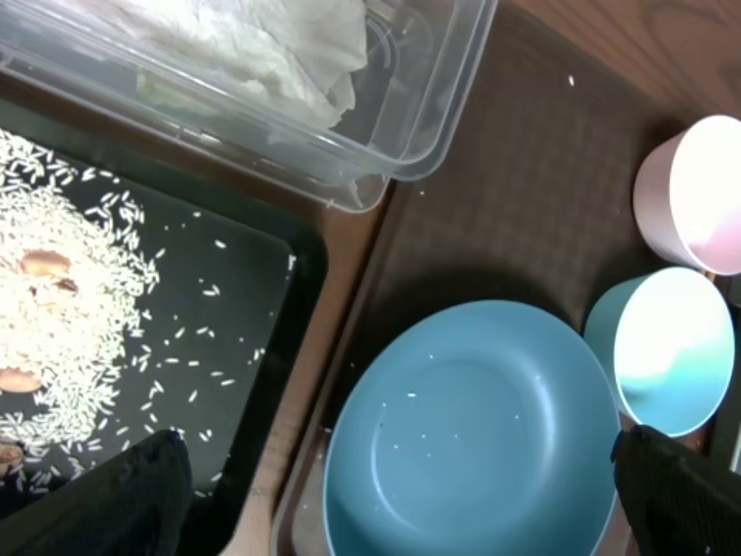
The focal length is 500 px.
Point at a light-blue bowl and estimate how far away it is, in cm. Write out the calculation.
Pixel: (658, 331)
Endpoints: (634, 280), (705, 421)
Size in the image = sqrt((705 - 634)^2 + (421 - 280)^2) = 158 px
Real size: about 11.5 cm
Depth = focal length * real size / size in the image = 500 * 11.5 / 158 = 36.4 cm
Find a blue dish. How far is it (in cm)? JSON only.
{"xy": [468, 465], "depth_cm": 33.5}
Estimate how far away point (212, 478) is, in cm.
27.8
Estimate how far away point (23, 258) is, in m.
0.247
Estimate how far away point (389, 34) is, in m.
0.317
